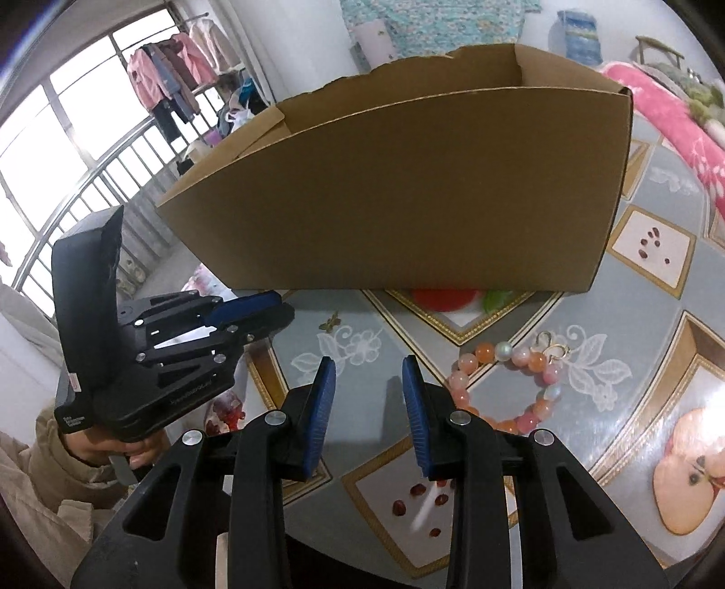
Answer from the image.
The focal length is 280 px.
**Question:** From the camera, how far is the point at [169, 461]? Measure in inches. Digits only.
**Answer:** 2.0

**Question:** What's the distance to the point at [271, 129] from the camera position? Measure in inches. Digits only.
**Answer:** 9.1

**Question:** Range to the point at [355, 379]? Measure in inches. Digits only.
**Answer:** 5.2

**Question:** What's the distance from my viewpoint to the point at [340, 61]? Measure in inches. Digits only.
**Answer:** 45.9

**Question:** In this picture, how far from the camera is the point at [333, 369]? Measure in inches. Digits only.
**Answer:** 4.5

